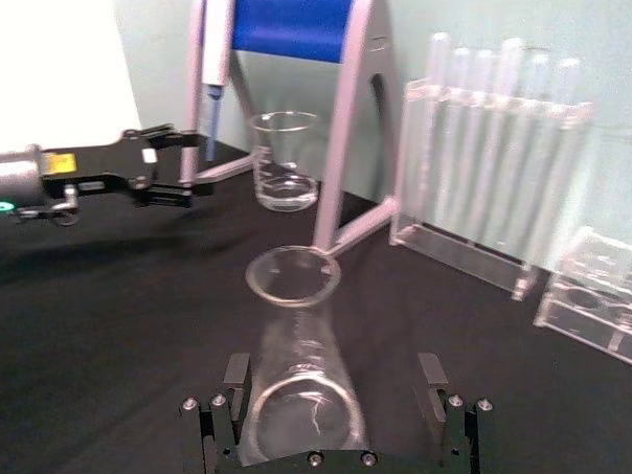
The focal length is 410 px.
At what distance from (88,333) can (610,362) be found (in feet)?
1.48

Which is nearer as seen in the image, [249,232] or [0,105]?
[249,232]

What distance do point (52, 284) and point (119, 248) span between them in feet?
0.27

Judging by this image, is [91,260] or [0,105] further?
[0,105]

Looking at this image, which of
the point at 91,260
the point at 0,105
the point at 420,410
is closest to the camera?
the point at 420,410

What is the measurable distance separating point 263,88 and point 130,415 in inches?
20.86

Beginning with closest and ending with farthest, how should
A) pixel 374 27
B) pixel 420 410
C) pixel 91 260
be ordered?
pixel 420 410 → pixel 374 27 → pixel 91 260

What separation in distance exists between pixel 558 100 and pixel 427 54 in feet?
0.54

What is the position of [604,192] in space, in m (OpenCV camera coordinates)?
(0.268, -0.042, 0.380)

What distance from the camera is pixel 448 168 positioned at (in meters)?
0.48

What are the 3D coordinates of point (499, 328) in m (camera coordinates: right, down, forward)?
(0.167, 0.083, 0.373)

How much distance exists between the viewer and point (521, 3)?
1.207ft

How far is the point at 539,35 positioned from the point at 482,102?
7.9cm

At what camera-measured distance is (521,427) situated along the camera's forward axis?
291 mm

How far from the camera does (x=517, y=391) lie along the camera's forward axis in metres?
0.32

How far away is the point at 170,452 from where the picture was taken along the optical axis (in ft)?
0.91

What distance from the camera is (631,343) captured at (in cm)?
34.7

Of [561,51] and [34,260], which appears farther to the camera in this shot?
[34,260]

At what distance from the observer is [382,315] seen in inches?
15.36

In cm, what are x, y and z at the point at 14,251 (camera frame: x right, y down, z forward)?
(-36.3, 1.8, 48.9)

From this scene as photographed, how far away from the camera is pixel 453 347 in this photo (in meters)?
0.35

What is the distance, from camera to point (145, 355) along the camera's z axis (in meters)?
0.35

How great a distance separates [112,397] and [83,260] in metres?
0.22
